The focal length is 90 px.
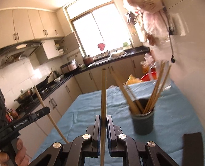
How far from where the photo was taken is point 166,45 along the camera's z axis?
0.61 m

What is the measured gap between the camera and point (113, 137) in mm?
74

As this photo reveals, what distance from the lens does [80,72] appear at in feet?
5.67

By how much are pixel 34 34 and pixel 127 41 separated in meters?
1.84

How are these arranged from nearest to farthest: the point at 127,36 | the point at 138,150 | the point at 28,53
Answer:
the point at 138,150, the point at 28,53, the point at 127,36

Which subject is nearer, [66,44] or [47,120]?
[47,120]

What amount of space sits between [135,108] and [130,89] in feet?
1.01

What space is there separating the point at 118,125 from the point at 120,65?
1.27m

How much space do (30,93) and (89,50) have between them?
161.3cm

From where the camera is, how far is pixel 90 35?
200.5 cm

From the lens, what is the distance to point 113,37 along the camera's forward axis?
1.90 m

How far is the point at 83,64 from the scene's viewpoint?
2107 millimetres

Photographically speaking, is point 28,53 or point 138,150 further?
point 28,53

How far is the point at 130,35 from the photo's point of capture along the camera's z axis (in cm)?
168.6

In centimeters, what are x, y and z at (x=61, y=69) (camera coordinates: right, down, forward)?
(-81.6, -28.5, 177.0)

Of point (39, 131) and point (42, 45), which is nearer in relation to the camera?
point (39, 131)

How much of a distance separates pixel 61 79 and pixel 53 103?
634mm

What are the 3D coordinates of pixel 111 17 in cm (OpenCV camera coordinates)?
(21.0, -147.8, 170.2)

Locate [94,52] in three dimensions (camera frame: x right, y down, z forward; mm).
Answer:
(-192, -737, 2158)

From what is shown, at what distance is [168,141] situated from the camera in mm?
188

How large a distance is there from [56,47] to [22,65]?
35.74 inches

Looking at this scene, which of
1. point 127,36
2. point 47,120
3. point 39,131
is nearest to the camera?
point 39,131

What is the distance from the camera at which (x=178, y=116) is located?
0.25m
